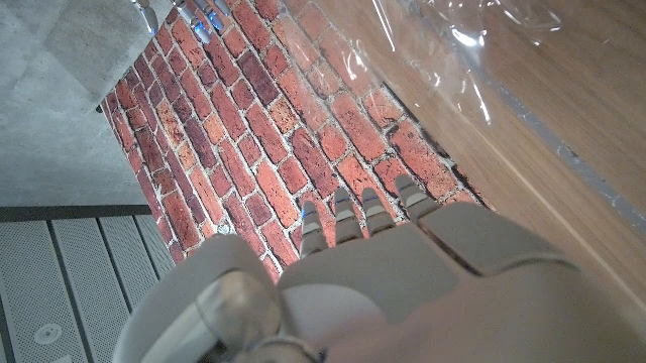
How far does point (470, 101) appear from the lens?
283mm

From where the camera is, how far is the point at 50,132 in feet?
3.033

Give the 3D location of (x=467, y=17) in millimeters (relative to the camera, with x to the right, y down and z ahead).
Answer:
(135, -141, 202)

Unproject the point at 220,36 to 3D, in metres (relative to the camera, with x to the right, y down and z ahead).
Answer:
(-0.308, -0.439, 0.709)

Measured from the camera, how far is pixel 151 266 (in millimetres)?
1320

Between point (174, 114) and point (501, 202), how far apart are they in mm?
936

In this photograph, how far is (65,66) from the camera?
794mm

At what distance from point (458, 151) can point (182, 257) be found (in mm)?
793

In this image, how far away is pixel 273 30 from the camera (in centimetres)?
64.5

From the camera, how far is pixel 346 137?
55.4 cm

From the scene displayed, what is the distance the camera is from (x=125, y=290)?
3.780 ft

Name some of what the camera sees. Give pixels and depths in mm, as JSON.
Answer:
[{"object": "cellophane", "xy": [474, 40], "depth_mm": 212}]

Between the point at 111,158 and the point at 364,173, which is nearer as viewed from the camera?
the point at 364,173

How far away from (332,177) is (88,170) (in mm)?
1343

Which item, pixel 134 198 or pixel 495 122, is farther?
pixel 134 198

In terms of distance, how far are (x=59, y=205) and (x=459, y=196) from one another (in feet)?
6.035

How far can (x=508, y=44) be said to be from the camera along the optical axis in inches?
7.28

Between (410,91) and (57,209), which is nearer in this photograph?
(410,91)
